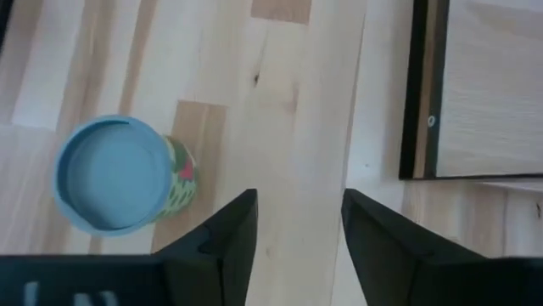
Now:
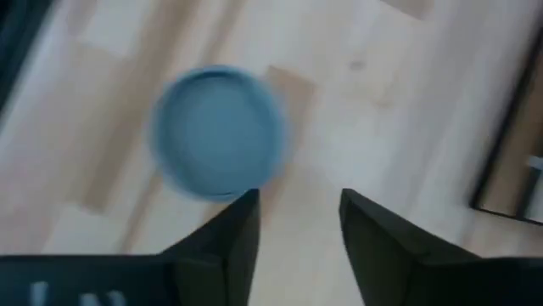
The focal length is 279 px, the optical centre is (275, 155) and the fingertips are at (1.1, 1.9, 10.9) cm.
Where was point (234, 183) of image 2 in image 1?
[133, 215]
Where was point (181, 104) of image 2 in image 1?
[83, 153]
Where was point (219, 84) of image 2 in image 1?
[115, 131]
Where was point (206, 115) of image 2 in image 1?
[102, 161]
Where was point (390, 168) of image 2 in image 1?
[312, 161]
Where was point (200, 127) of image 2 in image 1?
[99, 174]
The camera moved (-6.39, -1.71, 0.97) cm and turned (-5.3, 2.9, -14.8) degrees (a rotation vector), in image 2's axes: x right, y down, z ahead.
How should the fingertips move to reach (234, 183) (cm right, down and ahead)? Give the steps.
Same point in image 1: (133, 215)
Lens distortion: small
With the camera's turn undone = (133, 215) rotated by (5.3, -2.9, 14.8) degrees = (109, 149)
Shift in x = 109 - 234 = -125 px
Pixels from centre = 109 - 275 = -166 px
Depth = (focal length · move right - pixels from centre · move ahead) / shift = (279 · (-6.39) - (-166) · 0.97) / (-125) = (-1782.81 - (-161.02)) / (-125) = -1621.79 / (-125) = 13.0 cm
Right of the camera = (x - centre x) · depth / focal length = (234 - 275) · 13.0 / 279 = -1.9 cm
Down from the camera = (y - centre y) · depth / focal length = (183 - 155) · 13.0 / 279 = 1.3 cm
From the fingertips = (right, down, depth) - fingertips = (-1.9, 1.3, 13.0) - (1.1, 1.9, 10.9) = (-3.0, -0.6, 2.1) cm
Between the fingers? no
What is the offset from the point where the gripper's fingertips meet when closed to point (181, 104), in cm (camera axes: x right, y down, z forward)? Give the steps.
Same point in image 1: (83, 153)
Lens distortion: small
With the camera's turn undone = (83, 153) rotated by (5.3, -2.9, 14.8) degrees = (69, 73)
Shift in x = 69 - 181 = -112 px
Pixels from centre = 69 - 275 = -206 px
Depth = (focal length · move right - pixels from centre · move ahead) / shift = (279 · (-6.39) - (-206) · 0.97) / (-112) = (-1782.81 - (-199.82)) / (-112) = -1582.99 / (-112) = 14.1 cm
Right of the camera = (x - centre x) · depth / focal length = (181 - 275) · 14.1 / 279 = -4.8 cm
Down from the camera = (y - centre y) · depth / focal length = (104 - 155) · 14.1 / 279 = -2.6 cm
From the fingertips = (right, down, depth) - fingertips = (-4.8, -2.6, 14.1) - (1.1, 1.9, 10.9) = (-5.9, -4.5, 3.2) cm
Between the fingers? no
